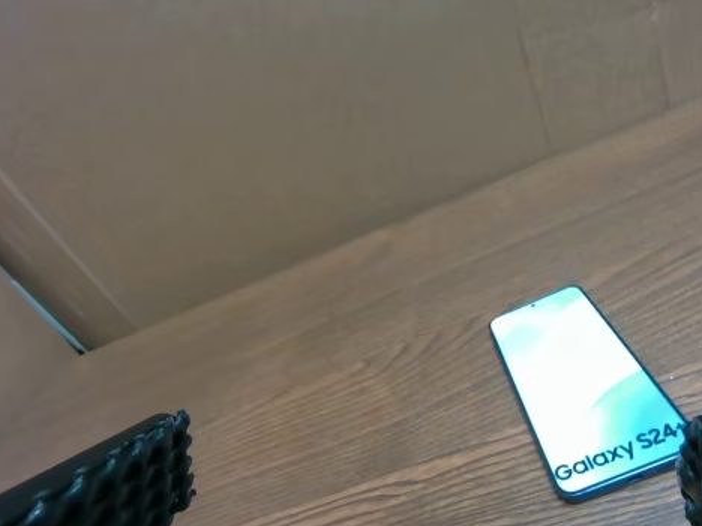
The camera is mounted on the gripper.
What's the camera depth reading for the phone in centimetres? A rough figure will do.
26 centimetres
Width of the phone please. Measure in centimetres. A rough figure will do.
7 centimetres
